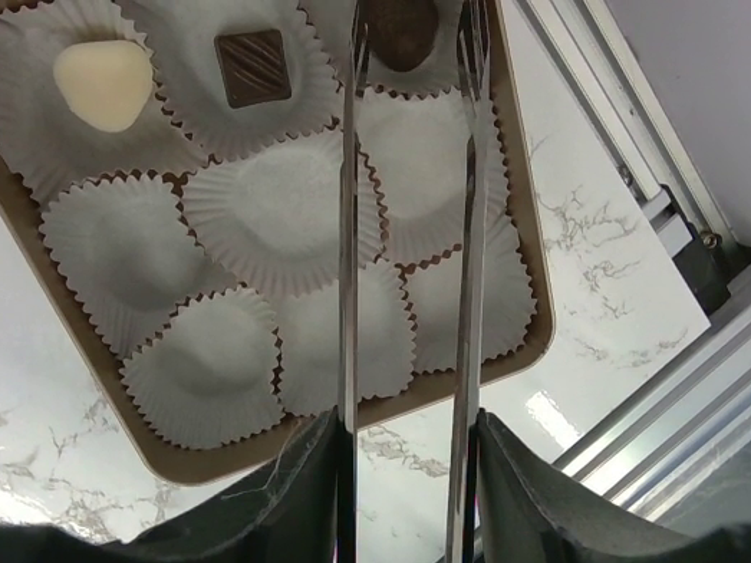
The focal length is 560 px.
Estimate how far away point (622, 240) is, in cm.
30.5
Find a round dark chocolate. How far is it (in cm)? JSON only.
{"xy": [397, 29], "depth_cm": 22.2}
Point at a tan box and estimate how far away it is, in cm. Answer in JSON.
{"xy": [532, 296], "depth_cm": 26.4}
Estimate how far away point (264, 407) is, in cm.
26.4
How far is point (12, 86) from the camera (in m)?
0.198
